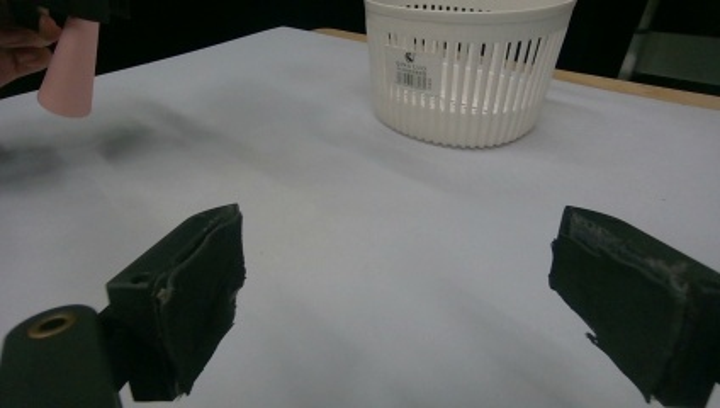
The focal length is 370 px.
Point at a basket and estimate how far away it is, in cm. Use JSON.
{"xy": [464, 53], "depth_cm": 24.5}
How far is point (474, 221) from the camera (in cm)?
22.7
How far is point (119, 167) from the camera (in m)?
0.300
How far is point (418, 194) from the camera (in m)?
0.252
